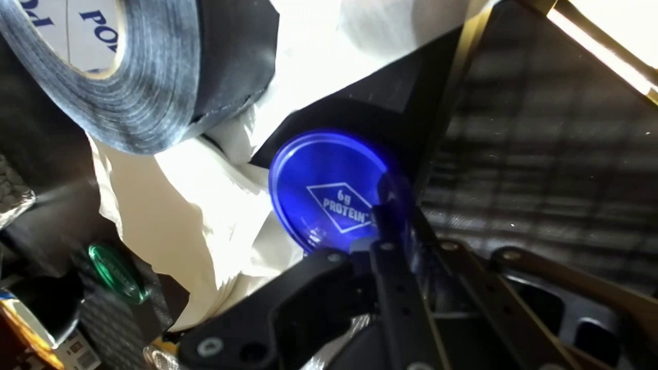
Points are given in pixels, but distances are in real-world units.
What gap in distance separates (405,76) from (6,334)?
166.0cm

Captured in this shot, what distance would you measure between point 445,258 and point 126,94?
5.75 inches

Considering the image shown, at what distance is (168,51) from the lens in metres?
0.135

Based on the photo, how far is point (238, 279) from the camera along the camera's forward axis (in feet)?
0.834

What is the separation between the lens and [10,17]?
184mm

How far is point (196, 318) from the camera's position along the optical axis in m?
0.284

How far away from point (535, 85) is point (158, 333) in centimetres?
51.0

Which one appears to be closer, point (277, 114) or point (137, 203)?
point (277, 114)

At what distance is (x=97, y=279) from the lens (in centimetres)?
51.0

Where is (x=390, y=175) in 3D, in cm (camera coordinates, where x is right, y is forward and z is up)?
(2.6, 16.8, 0.6)

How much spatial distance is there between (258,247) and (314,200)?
0.058 m

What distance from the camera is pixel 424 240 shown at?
13.6 cm

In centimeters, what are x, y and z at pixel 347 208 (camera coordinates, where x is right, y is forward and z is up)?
(0.9, 19.7, -1.1)

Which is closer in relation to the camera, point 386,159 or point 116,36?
point 386,159

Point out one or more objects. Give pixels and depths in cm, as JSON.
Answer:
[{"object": "blue lid", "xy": [324, 169], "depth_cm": 19.1}]

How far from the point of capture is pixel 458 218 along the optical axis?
0.186m

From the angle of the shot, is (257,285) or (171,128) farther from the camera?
(257,285)

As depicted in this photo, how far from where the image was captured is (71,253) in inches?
20.21
